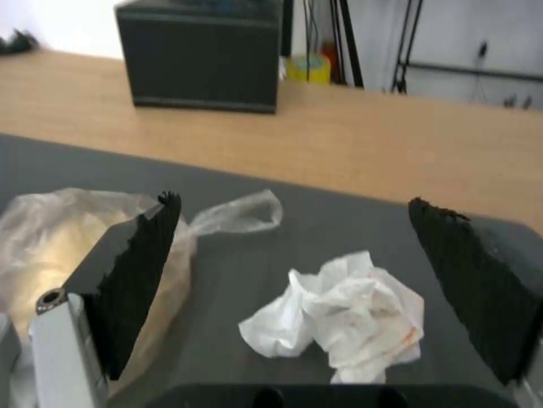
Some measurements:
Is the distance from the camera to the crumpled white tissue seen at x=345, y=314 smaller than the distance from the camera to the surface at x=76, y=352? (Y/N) N
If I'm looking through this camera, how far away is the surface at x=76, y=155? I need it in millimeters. 294 millimeters
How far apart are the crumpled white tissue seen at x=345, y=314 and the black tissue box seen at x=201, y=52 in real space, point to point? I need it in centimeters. 29.4 centimeters
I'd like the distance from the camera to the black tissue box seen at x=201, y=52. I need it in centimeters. 33.7 centimeters
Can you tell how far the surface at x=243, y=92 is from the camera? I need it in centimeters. 35.8 centimeters
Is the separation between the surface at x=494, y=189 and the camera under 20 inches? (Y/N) Y
